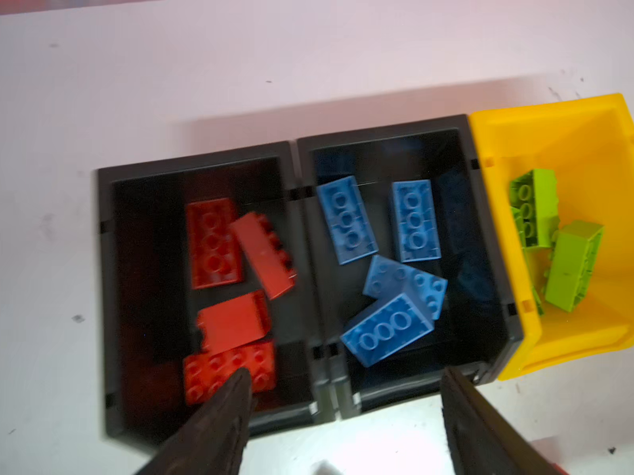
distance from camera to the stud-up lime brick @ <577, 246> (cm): 20.3
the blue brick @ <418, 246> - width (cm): 3.5
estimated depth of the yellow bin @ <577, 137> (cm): 22.1
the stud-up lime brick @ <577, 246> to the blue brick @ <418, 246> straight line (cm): 11.7
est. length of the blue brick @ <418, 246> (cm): 6.4
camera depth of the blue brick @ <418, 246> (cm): 22.5
